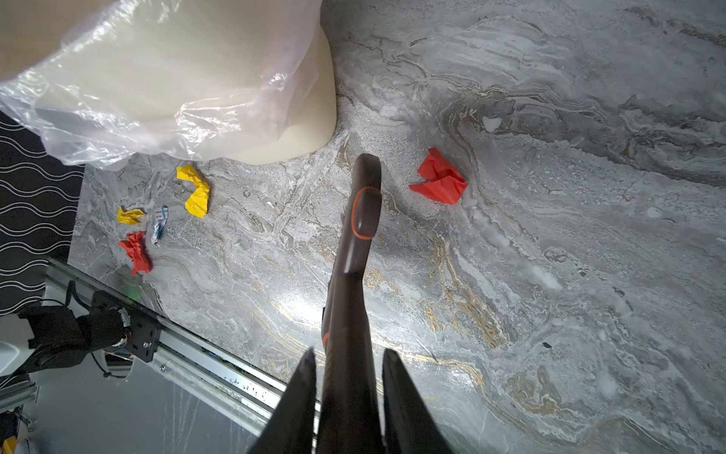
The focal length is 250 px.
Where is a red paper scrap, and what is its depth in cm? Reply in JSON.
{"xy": [444, 188], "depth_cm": 30.2}
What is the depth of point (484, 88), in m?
0.315
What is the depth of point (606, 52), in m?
0.276
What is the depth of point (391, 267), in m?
0.342
